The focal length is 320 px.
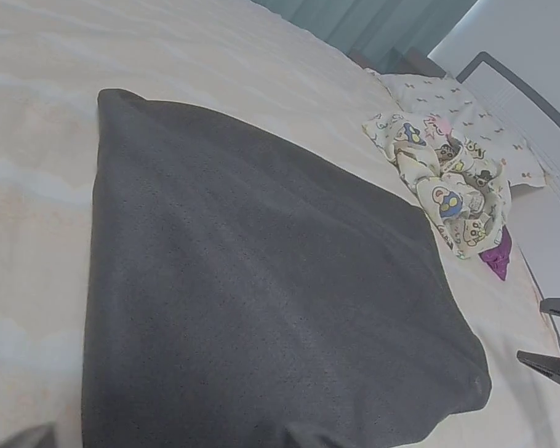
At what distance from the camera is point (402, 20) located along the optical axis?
1.586 m

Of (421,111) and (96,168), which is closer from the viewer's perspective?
(96,168)

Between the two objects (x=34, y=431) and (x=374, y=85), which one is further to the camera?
(x=374, y=85)

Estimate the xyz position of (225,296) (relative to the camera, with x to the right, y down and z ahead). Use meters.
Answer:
(-0.020, 0.027, 0.119)

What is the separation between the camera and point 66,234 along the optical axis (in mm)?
108

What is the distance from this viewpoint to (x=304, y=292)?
0.502 ft

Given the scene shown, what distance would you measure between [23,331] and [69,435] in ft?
0.124

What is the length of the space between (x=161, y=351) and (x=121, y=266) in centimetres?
3.3

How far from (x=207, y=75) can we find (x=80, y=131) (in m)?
0.180

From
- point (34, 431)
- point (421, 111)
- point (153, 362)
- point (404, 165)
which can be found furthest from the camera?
point (421, 111)

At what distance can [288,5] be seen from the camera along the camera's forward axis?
1.411 meters

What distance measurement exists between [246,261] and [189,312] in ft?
0.125

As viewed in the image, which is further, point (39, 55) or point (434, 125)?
point (434, 125)

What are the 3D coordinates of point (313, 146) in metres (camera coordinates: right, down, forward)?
(0.035, -0.078, 0.335)

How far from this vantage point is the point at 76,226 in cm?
11.3

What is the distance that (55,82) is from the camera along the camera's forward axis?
0.161 metres

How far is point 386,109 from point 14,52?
0.897 meters

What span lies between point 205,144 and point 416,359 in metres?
0.180

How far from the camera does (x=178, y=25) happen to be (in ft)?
1.208

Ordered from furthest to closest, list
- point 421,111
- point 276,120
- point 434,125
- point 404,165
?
1. point 421,111
2. point 434,125
3. point 404,165
4. point 276,120

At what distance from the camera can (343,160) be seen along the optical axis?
36.6 cm

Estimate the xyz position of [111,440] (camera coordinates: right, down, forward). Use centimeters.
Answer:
(-4.4, 6.1, 6.8)

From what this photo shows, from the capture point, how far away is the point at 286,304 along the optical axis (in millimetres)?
139
